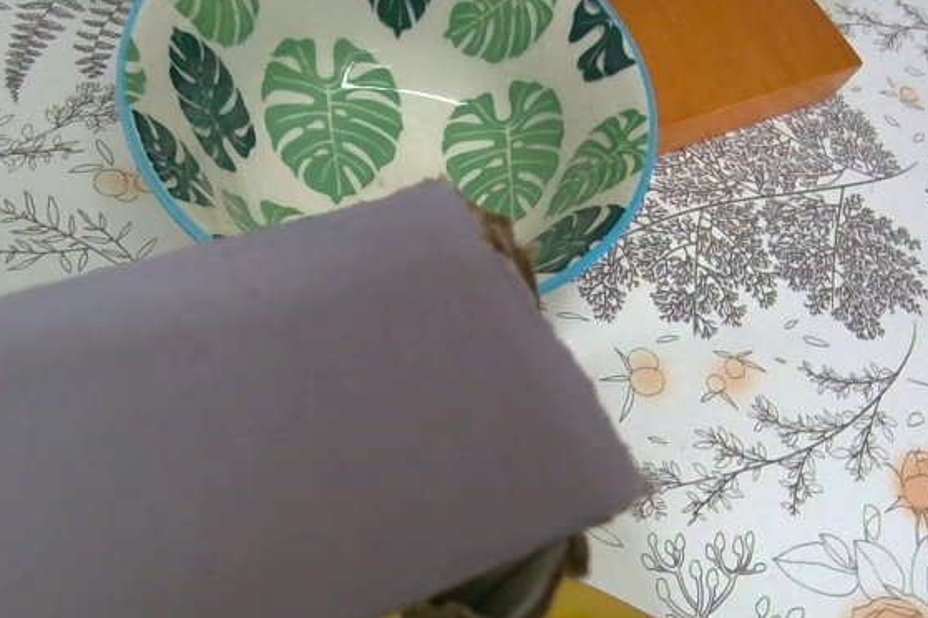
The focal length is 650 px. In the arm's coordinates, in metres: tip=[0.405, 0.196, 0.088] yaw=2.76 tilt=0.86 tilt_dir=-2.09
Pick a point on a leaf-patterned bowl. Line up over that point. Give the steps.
Leaf-patterned bowl: at (382, 90)
Going straight down, the gripper lands at: (446, 587)
Error right in the picture ≈ -0.008 m
Error up in the picture ≈ 0.143 m
Picture right, in the arm's axes = (cos(yaw), sin(yaw)) = (cos(2.76), sin(2.76)) = (-0.928, 0.372)
Picture up, in the arm's axes = (-sin(yaw), cos(yaw)) = (-0.372, -0.928)
Move = error right × picture right + error up × picture up = -0.008 × (-0.928, 0.372) + 0.143 × (-0.372, -0.928) = (-0.046, -0.136) m
Goal = tip + move = (0.405, 0.196) + (-0.046, -0.136) = (0.359, 0.060) m
Length of the move = √((-0.046)² + (-0.136)²) = 0.144 m
Already lined up (within 0.02 m)? 0.144 ≥ 0.02, so no
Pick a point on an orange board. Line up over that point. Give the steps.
Orange board: at (714, 25)
Going straight down, the gripper lands at: (446, 587)
Error right in the picture ≈ 0.108 m
Error up in the picture ≈ 0.188 m
Picture right, in the arm's axes = (cos(yaw), sin(yaw)) = (cos(2.76), sin(2.76)) = (-0.928, 0.372)
Picture up, in the arm's axes = (-sin(yaw), cos(yaw)) = (-0.372, -0.928)
Move = error right × picture right + error up × picture up = 0.108 × (-0.928, 0.372) + 0.188 × (-0.372, -0.928) = (-0.170, -0.134) m
Goal = tip + move = (0.405, 0.196) + (-0.170, -0.134) = (0.235, 0.062) m
Length of the move = √((-0.170)² + (-0.134)²) = 0.216 m
Already lined up (within 0.02 m)? 0.216 ≥ 0.02, so no
